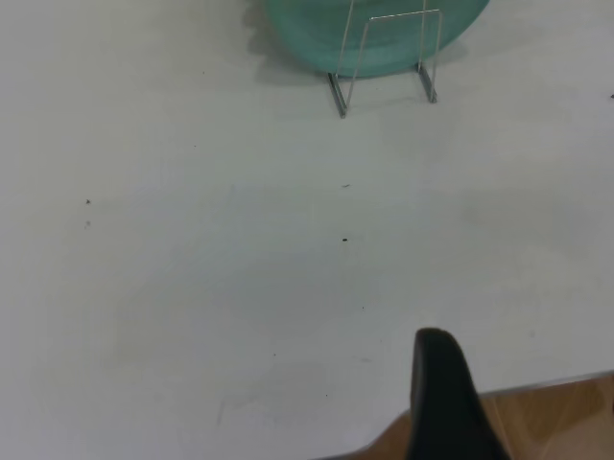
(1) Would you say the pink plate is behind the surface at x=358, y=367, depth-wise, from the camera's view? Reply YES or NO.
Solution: There isn't a pink plate in this view.
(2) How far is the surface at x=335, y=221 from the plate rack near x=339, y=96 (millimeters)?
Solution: About 139 millimeters.
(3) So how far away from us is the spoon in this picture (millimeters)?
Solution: I can't tell, because I don't see any spoon.
